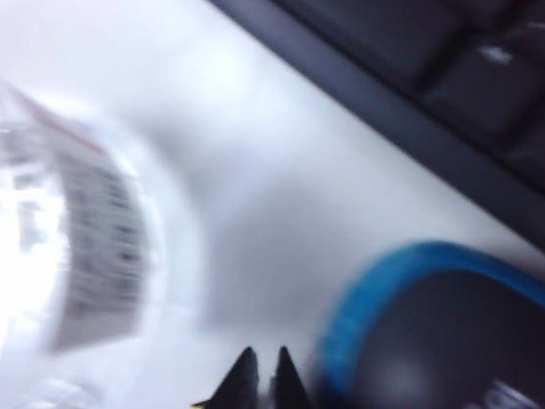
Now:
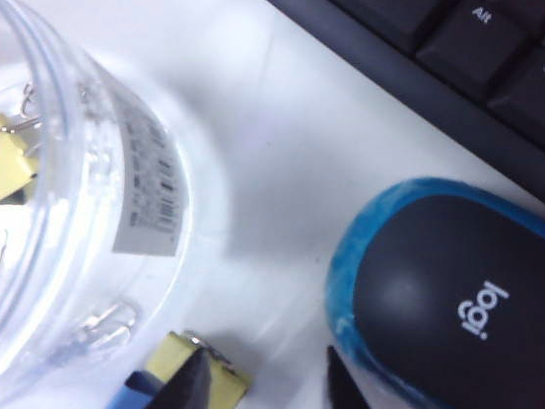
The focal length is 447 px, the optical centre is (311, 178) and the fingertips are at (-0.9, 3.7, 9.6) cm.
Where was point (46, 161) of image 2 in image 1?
out of view
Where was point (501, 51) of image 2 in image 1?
[517, 96]
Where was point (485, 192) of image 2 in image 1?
[499, 262]
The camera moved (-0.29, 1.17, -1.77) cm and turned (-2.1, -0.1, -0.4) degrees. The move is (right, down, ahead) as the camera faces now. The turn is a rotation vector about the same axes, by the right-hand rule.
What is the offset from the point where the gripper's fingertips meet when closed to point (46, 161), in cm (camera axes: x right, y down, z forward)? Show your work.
Same point in image 1: out of view, so can't triangulate
Depth: about 7.7 cm
Right of the camera = (x - centre x) * depth / focal length = (46 - 311) * 7.7 / 447 = -4.6 cm
Down from the camera = (y - centre y) * depth / focal length = (161 - 178) * 7.7 / 447 = -0.3 cm
Offset = (right, down, depth) - fingertips = (-4.6, -0.3, 7.7) - (-0.9, 3.7, 9.6) = (-3.7, -4.0, -1.9) cm
Would closing now pinch that exact spot? no
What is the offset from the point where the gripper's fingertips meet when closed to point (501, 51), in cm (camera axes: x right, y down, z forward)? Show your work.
Same point in image 1: (517, 96)
Lens distortion: small
Without the rotation = (517, 96) rotated by (2.1, 0.1, 0.4) degrees = (520, 80)
Shift in y = 80 - 51 = 29 px
Pixels from centre = 80 - 178 = -98 px
Depth = (focal length * move down - pixels from centre * move ahead) / shift = (447 * 1.17 - (-98) * (-1.77)) / 29 = (522.99 - 173.46) / 29 = 349.53 / 29 = 12.1 cm
Right of the camera = (x - centre x) * depth / focal length = (501 - 311) * 12.1 / 447 = 5.1 cm
Down from the camera = (y - centre y) * depth / focal length = (51 - 178) * 12.1 / 447 = -3.4 cm
Offset = (right, down, depth) - fingertips = (5.1, -3.4, 12.1) - (-0.9, 3.7, 9.6) = (6.0, -7.1, 2.5) cm
Would closing now pinch that exact spot? no
